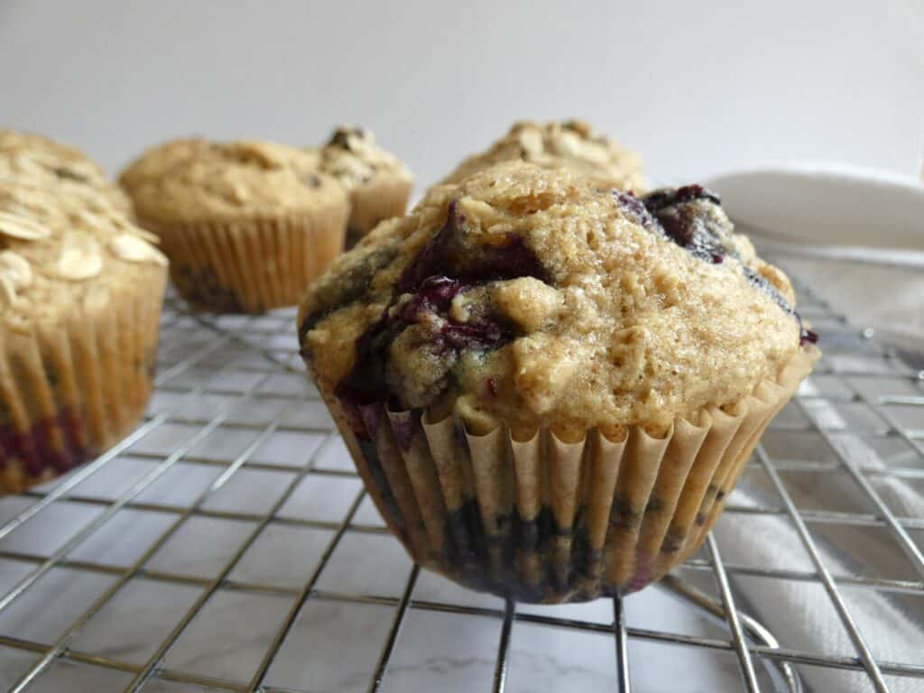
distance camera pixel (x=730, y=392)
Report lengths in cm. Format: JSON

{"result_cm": 13.4}

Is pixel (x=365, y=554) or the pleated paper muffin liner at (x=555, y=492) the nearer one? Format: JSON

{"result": "pleated paper muffin liner at (x=555, y=492)"}

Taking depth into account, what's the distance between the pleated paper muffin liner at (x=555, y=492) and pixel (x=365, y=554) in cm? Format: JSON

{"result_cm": 5.4}

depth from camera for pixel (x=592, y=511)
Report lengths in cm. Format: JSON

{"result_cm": 14.2}

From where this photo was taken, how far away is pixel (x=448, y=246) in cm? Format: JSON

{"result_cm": 14.1}

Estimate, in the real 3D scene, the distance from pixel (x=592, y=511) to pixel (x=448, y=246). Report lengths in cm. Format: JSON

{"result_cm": 4.5}

